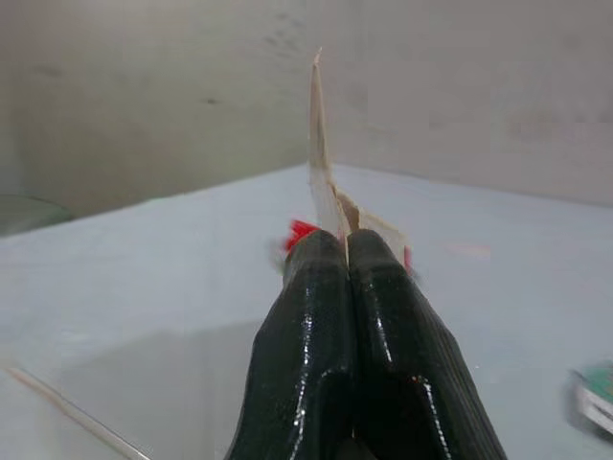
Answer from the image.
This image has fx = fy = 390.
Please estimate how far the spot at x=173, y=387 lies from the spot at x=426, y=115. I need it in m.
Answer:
0.787 metres
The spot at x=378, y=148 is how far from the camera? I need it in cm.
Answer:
86.2 centimetres
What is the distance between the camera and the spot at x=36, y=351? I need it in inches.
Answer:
8.9 inches
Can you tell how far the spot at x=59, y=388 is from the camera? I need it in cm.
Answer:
20.0 centimetres
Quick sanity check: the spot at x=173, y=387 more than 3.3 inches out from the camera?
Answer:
yes
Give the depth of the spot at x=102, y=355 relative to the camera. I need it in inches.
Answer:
8.9 inches
